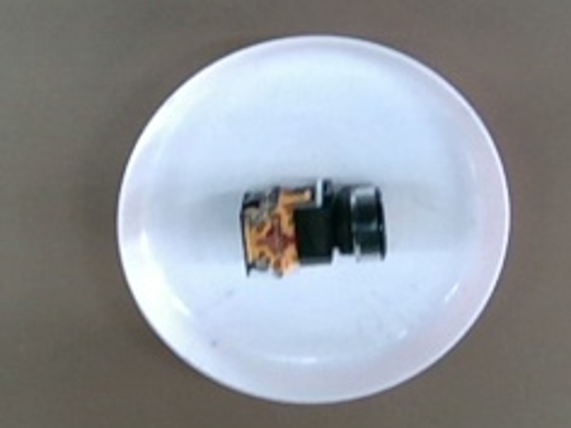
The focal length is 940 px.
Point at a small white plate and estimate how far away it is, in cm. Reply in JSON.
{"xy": [301, 107], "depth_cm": 44.2}
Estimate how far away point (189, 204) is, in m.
0.46
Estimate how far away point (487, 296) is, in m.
0.46
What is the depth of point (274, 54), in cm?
42.9
